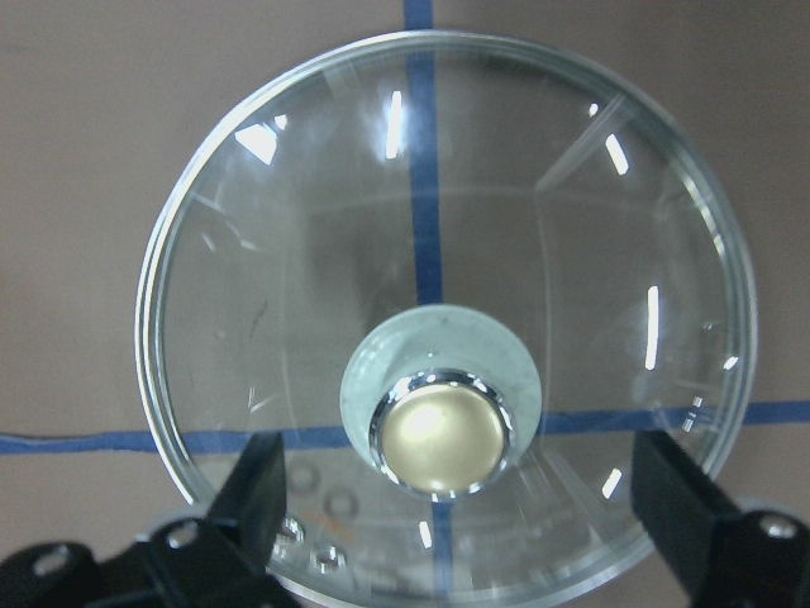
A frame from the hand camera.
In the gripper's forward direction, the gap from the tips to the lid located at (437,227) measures 9.3 cm.
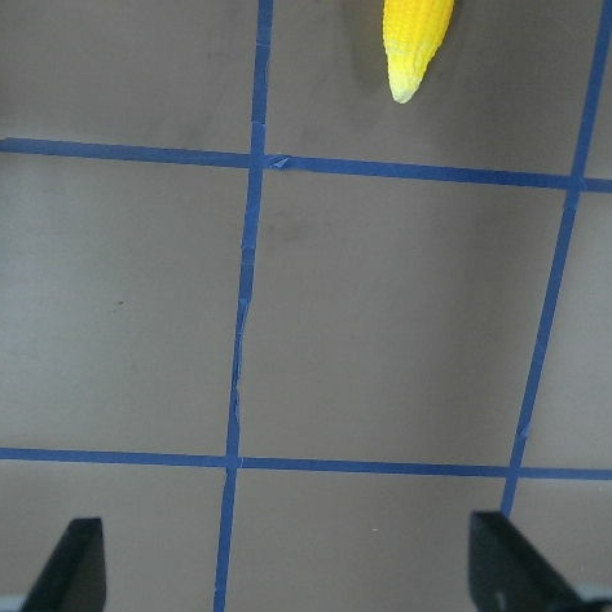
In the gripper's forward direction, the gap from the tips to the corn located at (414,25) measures 23.7 cm.
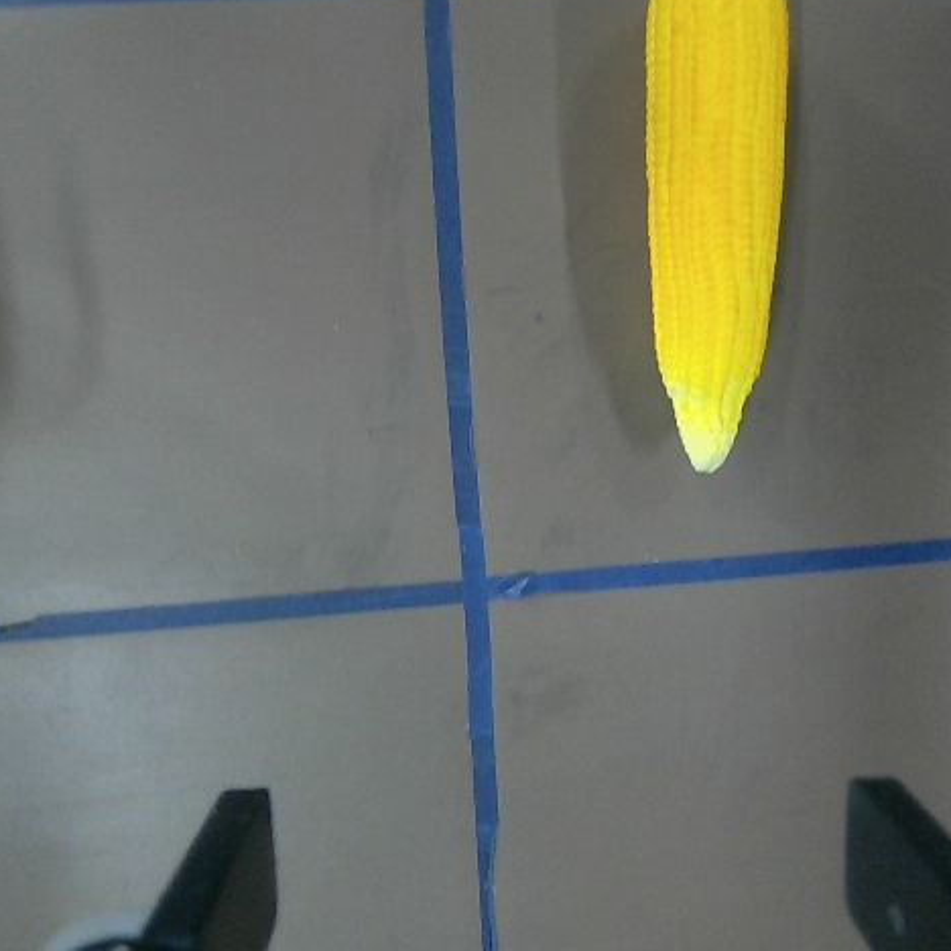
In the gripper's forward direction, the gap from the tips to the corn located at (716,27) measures 18.4 cm.
